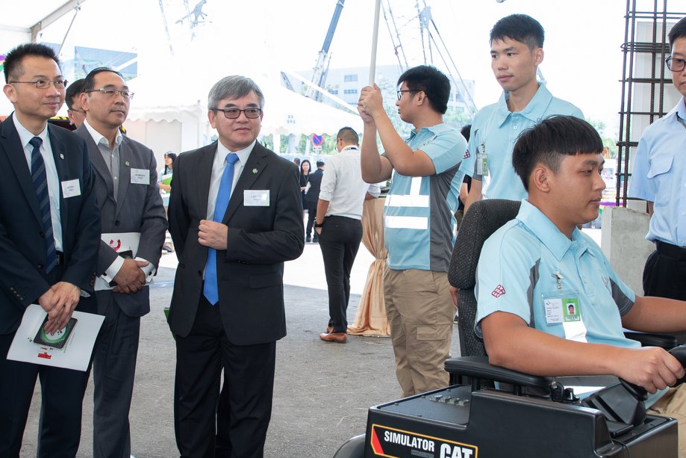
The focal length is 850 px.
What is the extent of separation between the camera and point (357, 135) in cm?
849

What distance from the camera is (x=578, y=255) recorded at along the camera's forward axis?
2.24m

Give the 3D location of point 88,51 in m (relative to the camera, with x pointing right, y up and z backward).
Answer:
(-4.52, 3.14, -14.91)

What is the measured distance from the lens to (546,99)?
3.27 meters

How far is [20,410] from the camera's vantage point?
9.49 ft

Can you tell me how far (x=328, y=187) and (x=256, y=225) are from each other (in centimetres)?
407

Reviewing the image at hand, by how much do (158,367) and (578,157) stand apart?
4.63 m

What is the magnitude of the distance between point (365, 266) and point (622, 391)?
39.8 feet

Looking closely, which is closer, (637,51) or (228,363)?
(228,363)

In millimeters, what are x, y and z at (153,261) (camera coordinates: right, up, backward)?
(-820, -141, -3662)

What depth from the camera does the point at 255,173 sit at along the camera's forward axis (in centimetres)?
338

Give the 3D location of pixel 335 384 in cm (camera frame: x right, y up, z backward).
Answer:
(-6, -106, -588)

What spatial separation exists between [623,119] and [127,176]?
8.83 ft

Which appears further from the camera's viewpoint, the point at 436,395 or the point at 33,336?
the point at 33,336

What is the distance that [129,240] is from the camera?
143 inches

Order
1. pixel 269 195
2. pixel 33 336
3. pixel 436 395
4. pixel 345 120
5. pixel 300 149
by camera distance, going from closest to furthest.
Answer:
pixel 436 395 → pixel 33 336 → pixel 269 195 → pixel 345 120 → pixel 300 149

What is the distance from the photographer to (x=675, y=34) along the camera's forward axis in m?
3.01

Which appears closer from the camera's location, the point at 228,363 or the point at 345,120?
the point at 228,363

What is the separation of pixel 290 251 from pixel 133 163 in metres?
0.87

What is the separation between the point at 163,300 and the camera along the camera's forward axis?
9019mm

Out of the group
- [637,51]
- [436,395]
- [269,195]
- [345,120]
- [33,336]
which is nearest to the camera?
[436,395]

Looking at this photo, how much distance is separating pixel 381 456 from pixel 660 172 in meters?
1.84

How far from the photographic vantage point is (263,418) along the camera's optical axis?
3.37 meters
